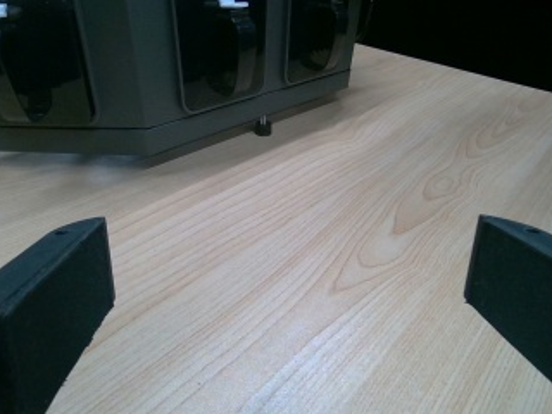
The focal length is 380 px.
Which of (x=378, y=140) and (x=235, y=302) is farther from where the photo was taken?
(x=378, y=140)

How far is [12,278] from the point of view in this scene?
61 mm

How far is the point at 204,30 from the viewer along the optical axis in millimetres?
294

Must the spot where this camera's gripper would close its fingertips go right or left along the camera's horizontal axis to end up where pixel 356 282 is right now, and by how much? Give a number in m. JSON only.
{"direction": "right", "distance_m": 0.046}

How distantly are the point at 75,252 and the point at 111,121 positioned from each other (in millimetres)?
243

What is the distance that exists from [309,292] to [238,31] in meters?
0.20

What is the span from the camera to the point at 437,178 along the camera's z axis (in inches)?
13.77

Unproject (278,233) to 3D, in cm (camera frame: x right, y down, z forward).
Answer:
(0.1, 1.8, 25.6)

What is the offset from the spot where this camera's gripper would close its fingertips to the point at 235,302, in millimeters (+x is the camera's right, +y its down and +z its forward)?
(-23, 44, 88)

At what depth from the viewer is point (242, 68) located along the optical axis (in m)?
0.30

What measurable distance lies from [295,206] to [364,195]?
62 millimetres

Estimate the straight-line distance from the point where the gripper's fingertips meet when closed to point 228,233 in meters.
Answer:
0.14

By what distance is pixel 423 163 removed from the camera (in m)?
0.37

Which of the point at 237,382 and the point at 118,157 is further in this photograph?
the point at 118,157

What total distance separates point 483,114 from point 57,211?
1.701 ft

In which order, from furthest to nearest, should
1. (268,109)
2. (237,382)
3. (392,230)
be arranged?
(268,109) > (392,230) > (237,382)

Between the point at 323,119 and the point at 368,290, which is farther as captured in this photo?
the point at 323,119

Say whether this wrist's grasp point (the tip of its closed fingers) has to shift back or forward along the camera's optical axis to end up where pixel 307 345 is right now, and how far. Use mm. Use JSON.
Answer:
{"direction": "forward", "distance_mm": 76}

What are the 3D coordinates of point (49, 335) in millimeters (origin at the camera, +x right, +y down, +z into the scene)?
(-41, 23, 64)

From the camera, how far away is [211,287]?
0.21 metres

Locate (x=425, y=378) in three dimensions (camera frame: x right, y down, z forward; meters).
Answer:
(0.070, 0.081, 0.181)

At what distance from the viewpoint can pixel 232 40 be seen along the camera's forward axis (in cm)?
29.8

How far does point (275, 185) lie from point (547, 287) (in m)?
0.24

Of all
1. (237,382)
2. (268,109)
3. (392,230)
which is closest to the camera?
(237,382)

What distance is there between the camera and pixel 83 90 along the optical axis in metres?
0.27

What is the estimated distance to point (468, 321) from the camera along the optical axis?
211 millimetres

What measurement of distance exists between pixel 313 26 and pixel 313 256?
247 mm
